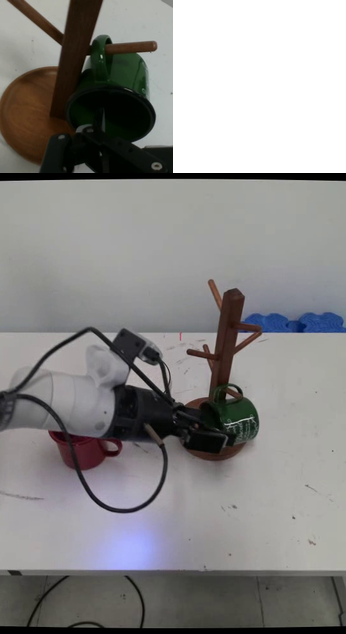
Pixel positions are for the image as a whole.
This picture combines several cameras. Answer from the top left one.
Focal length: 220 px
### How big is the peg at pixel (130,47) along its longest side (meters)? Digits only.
0.044

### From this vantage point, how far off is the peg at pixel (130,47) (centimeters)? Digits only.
18.6

